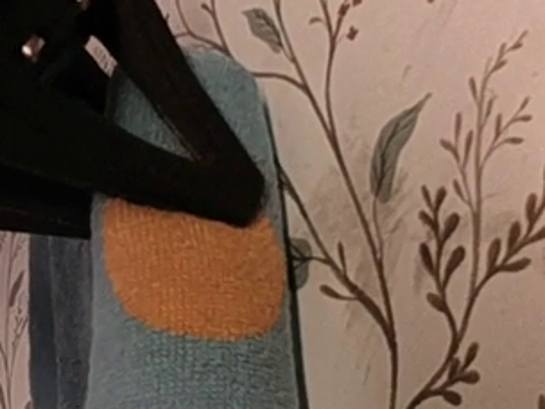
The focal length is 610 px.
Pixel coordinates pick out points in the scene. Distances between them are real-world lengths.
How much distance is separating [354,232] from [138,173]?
0.053m

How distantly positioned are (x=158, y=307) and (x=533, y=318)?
7.4 centimetres

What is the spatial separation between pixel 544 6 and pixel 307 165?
0.073 metres

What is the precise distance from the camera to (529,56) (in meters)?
0.121

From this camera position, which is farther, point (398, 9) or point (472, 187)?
point (398, 9)

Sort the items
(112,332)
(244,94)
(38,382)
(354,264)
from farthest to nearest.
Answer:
(38,382) → (244,94) → (354,264) → (112,332)

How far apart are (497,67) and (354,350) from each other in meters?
0.071

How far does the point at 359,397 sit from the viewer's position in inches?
5.17

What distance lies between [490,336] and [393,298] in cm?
2.5

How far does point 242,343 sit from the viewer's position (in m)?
0.123

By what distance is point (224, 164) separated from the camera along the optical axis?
5.53 inches

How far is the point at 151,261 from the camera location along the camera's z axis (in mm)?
124

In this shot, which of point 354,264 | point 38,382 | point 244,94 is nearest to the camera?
point 354,264

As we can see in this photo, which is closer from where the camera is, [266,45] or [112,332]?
[112,332]

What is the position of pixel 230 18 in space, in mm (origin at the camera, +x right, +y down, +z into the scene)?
(-14, -64, 204)

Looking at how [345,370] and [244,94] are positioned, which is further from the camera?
[244,94]

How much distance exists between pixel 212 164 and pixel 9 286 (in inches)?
8.04

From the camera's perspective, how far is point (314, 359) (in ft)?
0.471

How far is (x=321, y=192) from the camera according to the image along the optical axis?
6.10 inches

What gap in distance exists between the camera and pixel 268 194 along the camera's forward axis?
151 millimetres

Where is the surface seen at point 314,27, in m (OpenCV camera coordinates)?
(0.013, -0.051, 0.172)

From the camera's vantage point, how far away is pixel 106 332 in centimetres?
12.0

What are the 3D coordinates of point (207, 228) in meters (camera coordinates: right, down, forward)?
(-0.014, 0.005, 0.134)
